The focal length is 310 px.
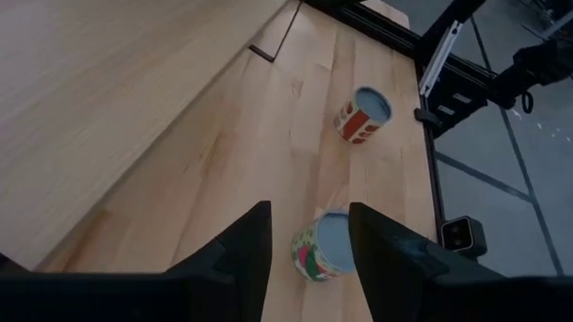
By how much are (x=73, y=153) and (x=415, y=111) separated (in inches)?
21.55

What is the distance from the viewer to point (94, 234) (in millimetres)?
269

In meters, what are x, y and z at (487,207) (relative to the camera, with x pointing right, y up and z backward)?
(1.154, -0.267, -1.722)

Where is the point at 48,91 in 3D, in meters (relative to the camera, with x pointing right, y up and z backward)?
(-0.130, 0.038, -0.166)

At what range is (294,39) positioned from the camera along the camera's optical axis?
53.7cm

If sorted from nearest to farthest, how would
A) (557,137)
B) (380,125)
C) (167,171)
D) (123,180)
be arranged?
1. (123,180)
2. (167,171)
3. (380,125)
4. (557,137)

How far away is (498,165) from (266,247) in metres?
2.360

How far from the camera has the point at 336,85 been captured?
0.517 m

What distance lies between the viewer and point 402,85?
600 mm

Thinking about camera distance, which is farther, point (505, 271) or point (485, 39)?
point (485, 39)

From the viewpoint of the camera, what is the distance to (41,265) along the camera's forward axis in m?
0.132

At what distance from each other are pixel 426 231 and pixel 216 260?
1.416ft

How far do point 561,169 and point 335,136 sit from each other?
8.965 ft

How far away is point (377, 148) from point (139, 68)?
0.369m

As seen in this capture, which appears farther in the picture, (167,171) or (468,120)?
(468,120)

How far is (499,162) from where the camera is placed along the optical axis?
2.004m

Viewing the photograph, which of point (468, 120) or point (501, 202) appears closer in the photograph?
point (501, 202)

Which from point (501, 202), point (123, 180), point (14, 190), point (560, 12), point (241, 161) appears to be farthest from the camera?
point (560, 12)

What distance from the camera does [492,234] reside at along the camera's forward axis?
5.316ft

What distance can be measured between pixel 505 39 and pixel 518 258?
2.576 metres

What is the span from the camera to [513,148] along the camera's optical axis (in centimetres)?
217.1

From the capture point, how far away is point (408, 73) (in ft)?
2.077

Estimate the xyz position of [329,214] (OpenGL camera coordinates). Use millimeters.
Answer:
(45, -55, -314)
